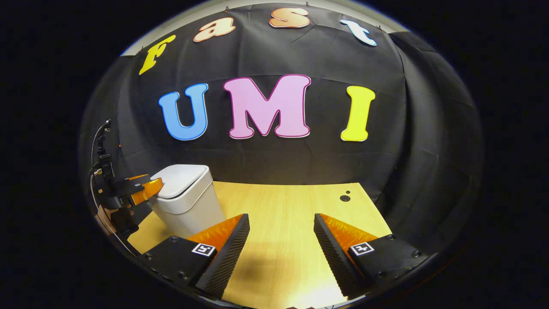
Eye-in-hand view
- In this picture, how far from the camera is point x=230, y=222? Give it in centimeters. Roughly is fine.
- Approximately 12cm.
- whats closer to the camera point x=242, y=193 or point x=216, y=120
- Point x=216, y=120 is in front.
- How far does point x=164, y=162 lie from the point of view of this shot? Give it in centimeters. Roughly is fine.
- 58cm, roughly.
